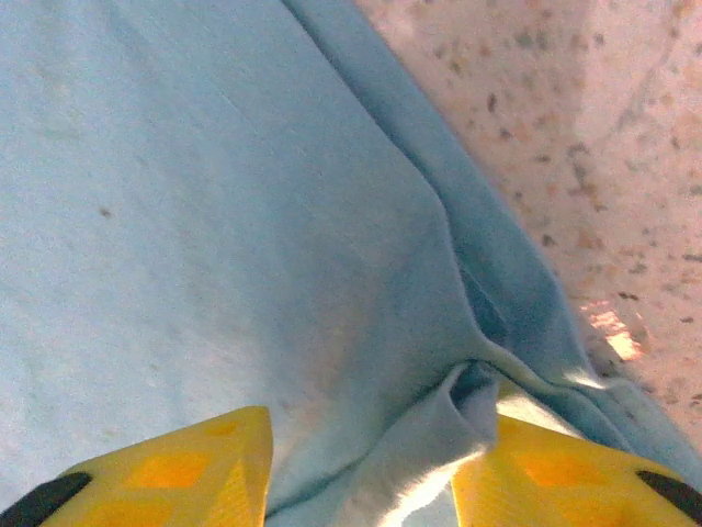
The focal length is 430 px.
### Please report the distance between the lens and pixel (378, 198).
a) 0.08 m b) 0.22 m c) 0.13 m
a)

### Measure how far pixel (71, 169) and pixel (572, 174) are from each other.
a) 0.11 m b) 0.18 m c) 0.06 m
a)

### Would pixel (309, 225) be more than 0.05 m from the camera in this shot?
a) No b) Yes
b)

### Which has the larger depth value, pixel (71, 169) or pixel (572, 174)?
a) pixel (572, 174) b) pixel (71, 169)
b)

### Where along the depth axis is pixel (625, 480), counting from the camera?
a) 0.04 m b) 0.06 m
b)

### How far does the camera sit from pixel (656, 468)?
a) 0.06 m b) 0.11 m
a)

### Judging from the image, how far is pixel (656, 468) from pixel (309, 225)?
a) 0.07 m b) 0.04 m
a)

